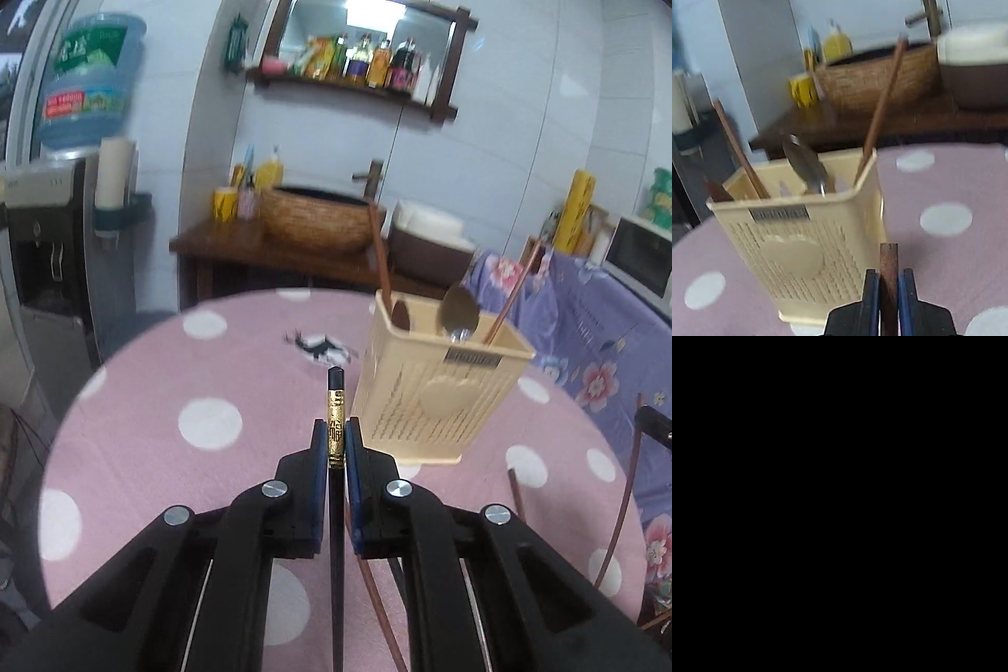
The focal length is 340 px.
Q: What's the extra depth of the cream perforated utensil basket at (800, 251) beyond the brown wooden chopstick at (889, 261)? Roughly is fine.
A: 0.15 m
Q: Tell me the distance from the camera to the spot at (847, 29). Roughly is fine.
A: 1.21 m
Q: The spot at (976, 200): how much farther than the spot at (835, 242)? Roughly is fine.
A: 0.19 m
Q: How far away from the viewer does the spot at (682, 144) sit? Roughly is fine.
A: 0.92 m
